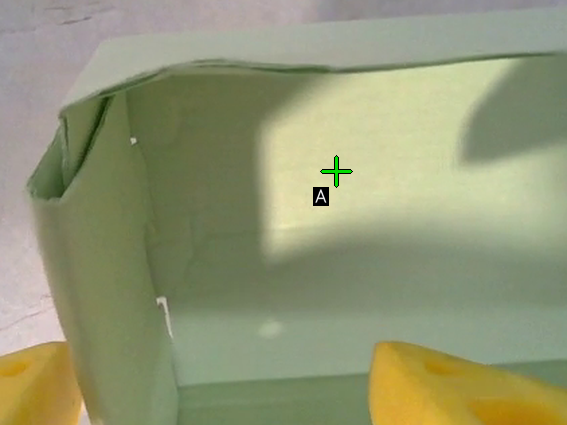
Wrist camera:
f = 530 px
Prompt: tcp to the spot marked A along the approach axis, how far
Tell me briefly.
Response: 4.9 cm forward.

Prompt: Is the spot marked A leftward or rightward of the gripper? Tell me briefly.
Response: The spot marked A? right.

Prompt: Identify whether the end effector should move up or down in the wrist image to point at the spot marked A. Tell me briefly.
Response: Up, in the image.

